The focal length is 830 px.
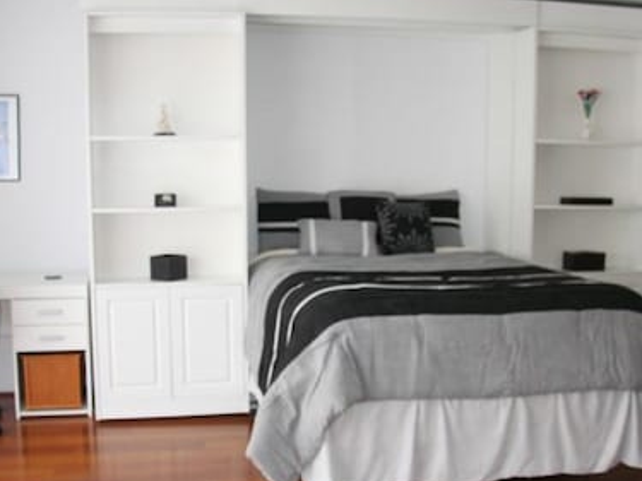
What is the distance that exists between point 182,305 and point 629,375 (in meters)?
2.31

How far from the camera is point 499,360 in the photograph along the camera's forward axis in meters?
3.12

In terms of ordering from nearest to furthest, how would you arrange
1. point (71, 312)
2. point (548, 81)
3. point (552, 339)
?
point (552, 339)
point (71, 312)
point (548, 81)

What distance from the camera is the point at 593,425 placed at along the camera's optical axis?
10.7ft

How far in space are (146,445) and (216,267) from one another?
4.03 feet

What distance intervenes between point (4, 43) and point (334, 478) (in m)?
3.23

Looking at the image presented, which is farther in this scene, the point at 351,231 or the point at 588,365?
the point at 351,231

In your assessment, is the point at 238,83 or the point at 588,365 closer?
the point at 588,365

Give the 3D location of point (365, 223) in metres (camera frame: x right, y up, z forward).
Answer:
(0.26, 0.10, 4.79)

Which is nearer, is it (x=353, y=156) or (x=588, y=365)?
(x=588, y=365)

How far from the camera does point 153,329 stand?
175 inches

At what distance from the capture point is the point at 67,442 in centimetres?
408

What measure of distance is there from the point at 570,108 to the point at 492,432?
2798mm

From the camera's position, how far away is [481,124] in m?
5.31

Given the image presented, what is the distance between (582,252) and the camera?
522 centimetres

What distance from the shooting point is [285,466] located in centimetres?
300

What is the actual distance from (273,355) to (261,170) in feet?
5.58

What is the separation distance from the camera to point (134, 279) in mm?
4574

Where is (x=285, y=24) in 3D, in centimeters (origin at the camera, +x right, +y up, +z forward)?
(-21, 125, 486)

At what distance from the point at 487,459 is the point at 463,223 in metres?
2.40

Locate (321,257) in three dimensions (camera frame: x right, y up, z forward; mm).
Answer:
(0, -95, 4523)

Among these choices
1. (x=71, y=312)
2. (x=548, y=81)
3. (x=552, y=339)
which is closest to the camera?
(x=552, y=339)

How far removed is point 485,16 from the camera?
15.5 ft
